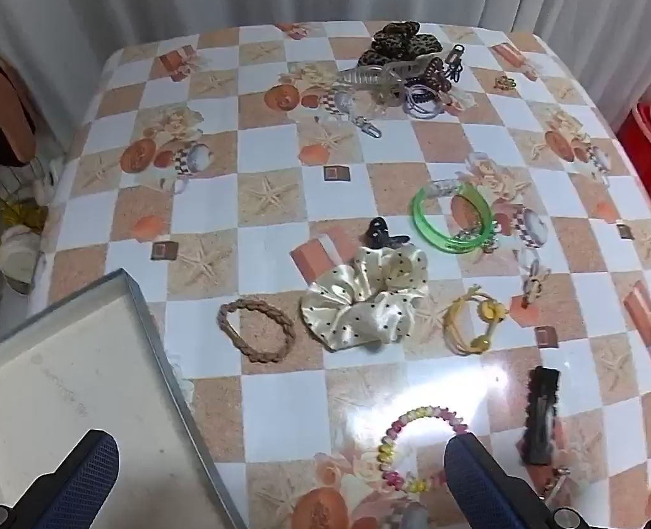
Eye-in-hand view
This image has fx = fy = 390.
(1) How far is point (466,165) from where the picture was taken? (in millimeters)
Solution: roughly 395 mm
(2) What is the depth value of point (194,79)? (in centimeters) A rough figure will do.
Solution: roughly 45 cm
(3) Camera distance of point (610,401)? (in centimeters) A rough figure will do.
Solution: roughly 28 cm
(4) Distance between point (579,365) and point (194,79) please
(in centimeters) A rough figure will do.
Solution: roughly 55 cm
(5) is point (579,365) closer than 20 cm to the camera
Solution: no
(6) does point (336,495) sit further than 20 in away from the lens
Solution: no
